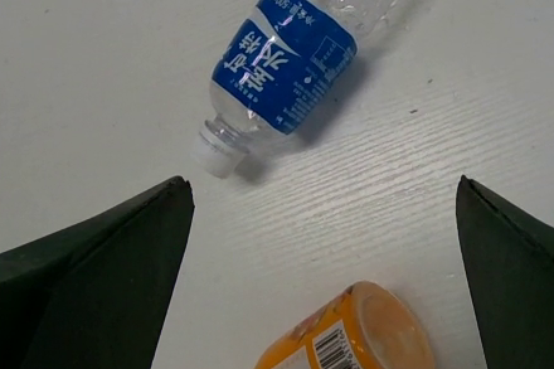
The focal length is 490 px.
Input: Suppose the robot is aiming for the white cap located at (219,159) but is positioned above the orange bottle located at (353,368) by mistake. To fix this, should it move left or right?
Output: Left.
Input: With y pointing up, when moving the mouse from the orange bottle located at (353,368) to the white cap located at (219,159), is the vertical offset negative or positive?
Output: Positive.
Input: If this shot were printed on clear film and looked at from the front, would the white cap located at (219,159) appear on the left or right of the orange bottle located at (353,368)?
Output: Left.
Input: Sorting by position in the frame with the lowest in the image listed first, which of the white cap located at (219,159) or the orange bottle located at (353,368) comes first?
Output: The orange bottle.
